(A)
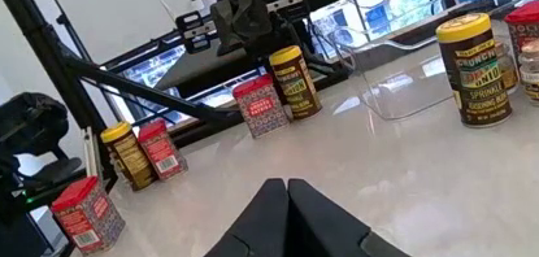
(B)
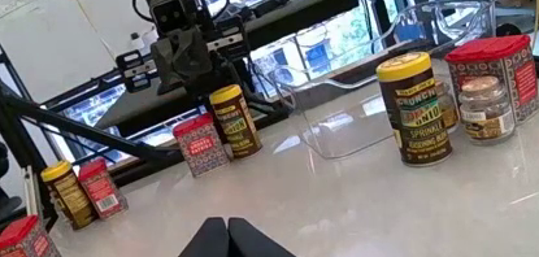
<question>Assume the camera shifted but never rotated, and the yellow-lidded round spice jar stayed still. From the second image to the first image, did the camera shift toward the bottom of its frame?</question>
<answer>yes</answer>
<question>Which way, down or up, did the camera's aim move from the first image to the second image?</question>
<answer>up</answer>
